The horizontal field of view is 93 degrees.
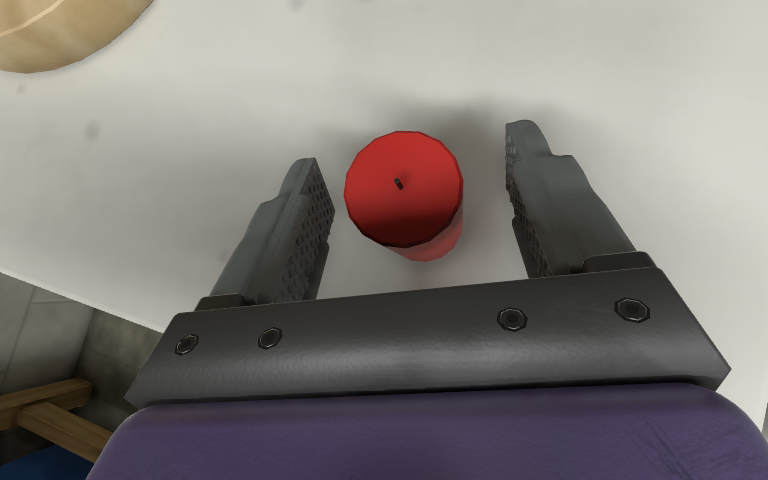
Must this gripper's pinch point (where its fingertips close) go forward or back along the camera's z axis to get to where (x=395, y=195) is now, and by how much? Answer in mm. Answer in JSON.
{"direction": "back", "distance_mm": 31}

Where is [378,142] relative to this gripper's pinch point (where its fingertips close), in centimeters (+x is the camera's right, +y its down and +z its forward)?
(-1.3, -0.5, -2.7)

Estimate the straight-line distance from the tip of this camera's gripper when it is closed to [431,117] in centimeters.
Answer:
5.8

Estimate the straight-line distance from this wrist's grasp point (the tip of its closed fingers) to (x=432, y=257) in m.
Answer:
0.04

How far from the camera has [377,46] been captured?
0.673ft

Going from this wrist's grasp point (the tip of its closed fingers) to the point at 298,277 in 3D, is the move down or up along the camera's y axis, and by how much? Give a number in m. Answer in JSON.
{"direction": "down", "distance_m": 0.040}

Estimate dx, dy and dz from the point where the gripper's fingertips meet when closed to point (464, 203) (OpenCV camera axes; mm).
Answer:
(29, 10, 34)

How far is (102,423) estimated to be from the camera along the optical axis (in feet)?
3.88

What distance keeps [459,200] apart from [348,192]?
3.7 cm

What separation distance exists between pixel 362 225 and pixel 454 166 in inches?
1.38

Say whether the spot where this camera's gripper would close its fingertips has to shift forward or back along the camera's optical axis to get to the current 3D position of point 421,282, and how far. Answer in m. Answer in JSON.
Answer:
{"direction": "forward", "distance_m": 0.033}

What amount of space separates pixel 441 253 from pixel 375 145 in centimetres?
6.5

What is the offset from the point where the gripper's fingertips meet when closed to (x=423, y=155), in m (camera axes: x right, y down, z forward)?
(0.001, 0.001, -0.031)

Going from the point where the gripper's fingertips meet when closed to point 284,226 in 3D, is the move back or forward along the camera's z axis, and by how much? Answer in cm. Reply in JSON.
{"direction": "back", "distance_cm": 3.6}

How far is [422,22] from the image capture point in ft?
0.66

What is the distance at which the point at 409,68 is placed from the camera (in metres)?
0.20

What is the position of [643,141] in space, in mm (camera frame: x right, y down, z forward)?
(121, -46, 171)

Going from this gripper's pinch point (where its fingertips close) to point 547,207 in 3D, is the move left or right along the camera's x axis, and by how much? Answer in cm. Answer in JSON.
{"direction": "right", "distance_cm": 3.1}

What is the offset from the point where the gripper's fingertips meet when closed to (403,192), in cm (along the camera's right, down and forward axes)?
(-0.5, 1.3, -3.1)

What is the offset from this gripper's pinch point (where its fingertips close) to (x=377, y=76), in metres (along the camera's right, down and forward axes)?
(-0.015, -0.062, 0.052)
